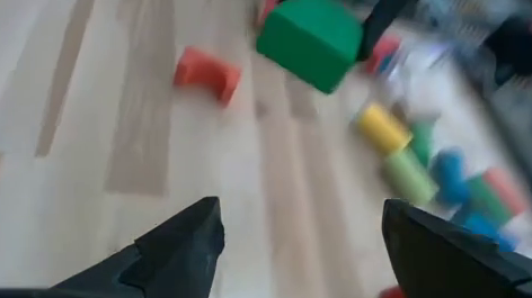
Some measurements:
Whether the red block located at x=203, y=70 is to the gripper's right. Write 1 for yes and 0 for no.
0
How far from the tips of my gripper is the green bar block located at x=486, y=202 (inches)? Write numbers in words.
fifteen inches
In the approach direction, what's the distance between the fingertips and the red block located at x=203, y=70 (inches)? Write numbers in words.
eleven inches
